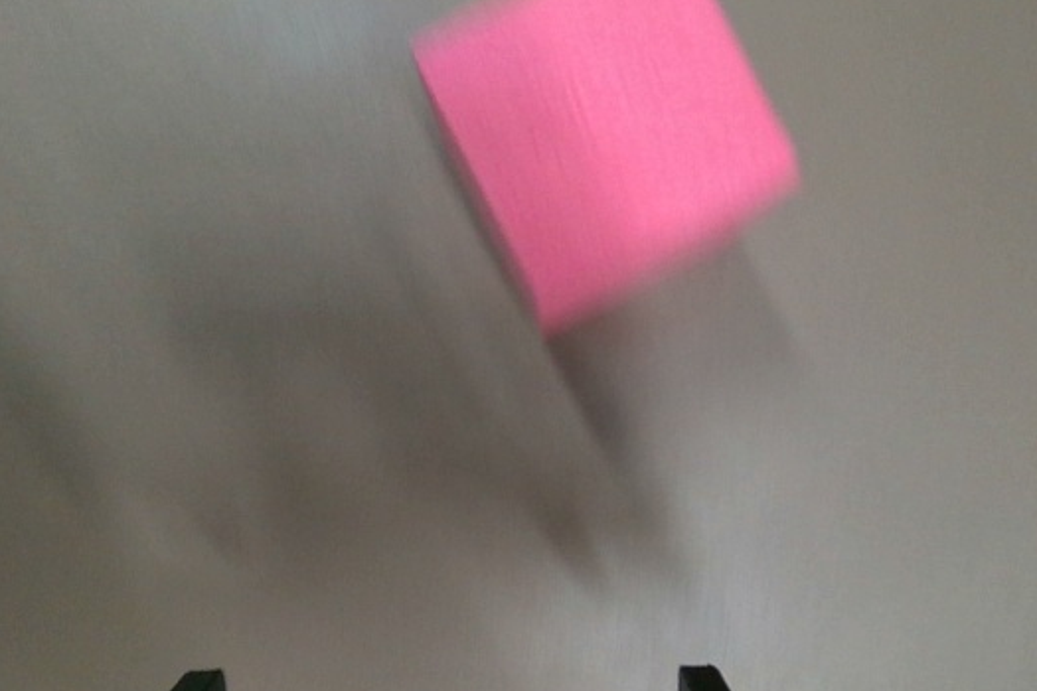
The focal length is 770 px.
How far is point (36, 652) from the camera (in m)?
0.215
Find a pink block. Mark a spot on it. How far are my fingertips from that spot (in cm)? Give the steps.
Where the fingertips would meet: pixel (456, 678), depth: about 16.4 cm
Pink block: pixel (617, 135), depth: about 15.4 cm
Forward = object depth - fingertip depth = 15.4 - 16.4 = -1.0 cm
Right of the fingertips: about 3.3 cm
Down from the fingertips: about -11.3 cm
Total distance = sqrt(forward^2 + right^2 + down^2) = sqrt((-1.0)^2 + 3.3^2 + (-11.3)^2) = 11.8 cm
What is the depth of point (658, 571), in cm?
21.1
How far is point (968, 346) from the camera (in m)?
0.210
